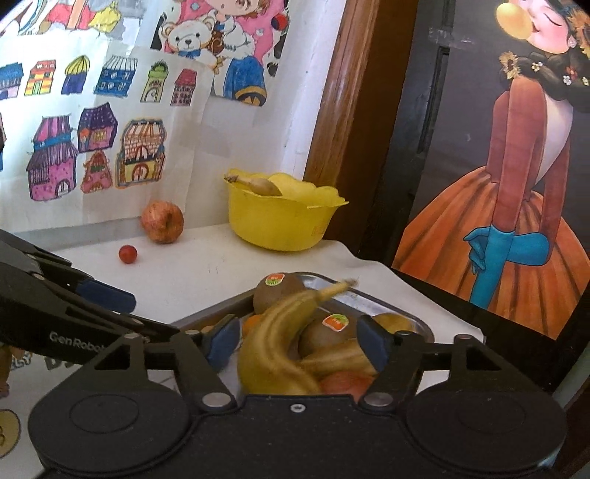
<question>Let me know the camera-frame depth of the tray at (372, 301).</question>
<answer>Approx. 33.7 cm</answer>
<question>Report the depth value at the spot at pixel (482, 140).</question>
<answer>Approx. 52.4 cm</answer>
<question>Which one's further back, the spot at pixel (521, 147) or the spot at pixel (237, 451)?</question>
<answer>The spot at pixel (521, 147)</answer>
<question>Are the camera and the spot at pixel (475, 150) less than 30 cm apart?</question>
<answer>No</answer>
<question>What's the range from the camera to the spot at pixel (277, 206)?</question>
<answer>Approx. 37.8 cm</answer>
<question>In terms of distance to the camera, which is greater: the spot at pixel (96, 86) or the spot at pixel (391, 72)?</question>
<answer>The spot at pixel (391, 72)</answer>
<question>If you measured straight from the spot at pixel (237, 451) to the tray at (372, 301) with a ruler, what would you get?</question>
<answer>Approx. 31.4 cm</answer>
